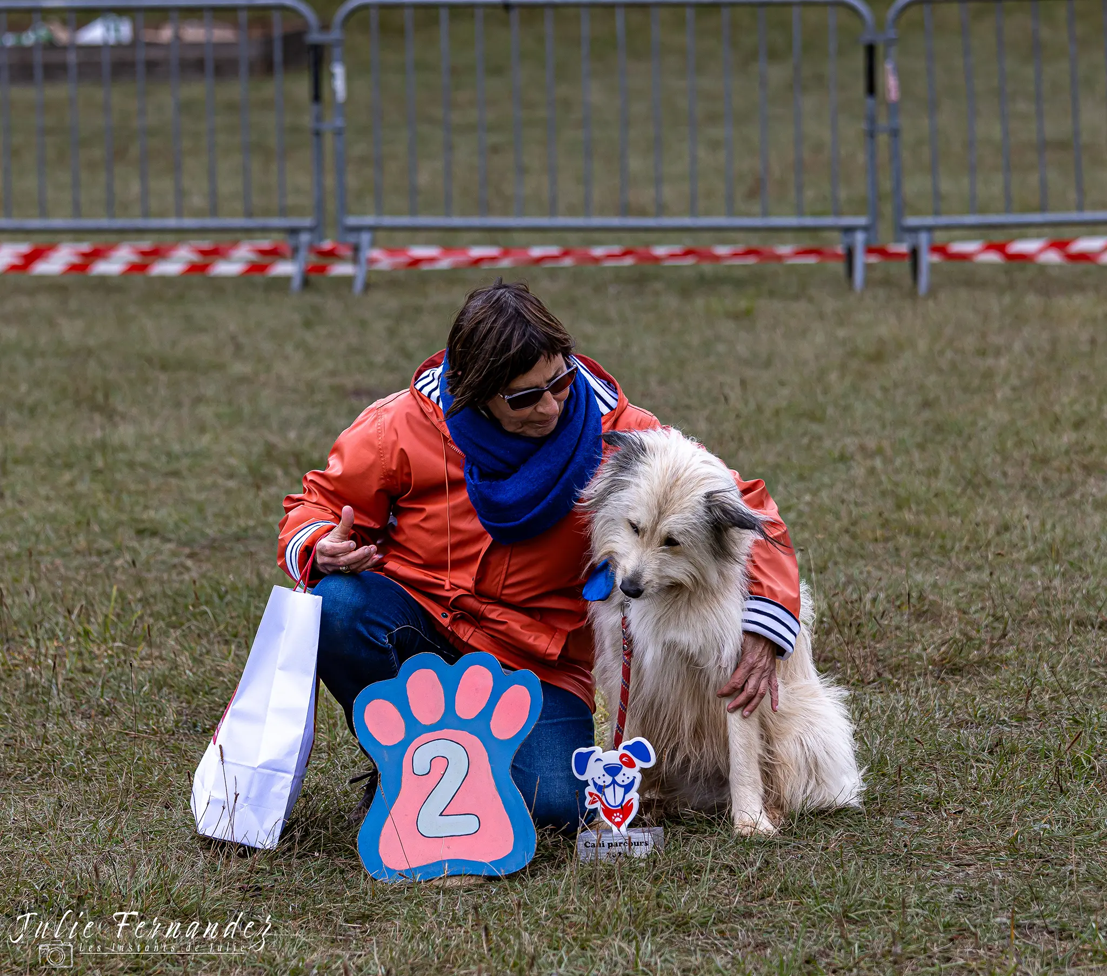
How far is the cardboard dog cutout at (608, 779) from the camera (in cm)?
661.3
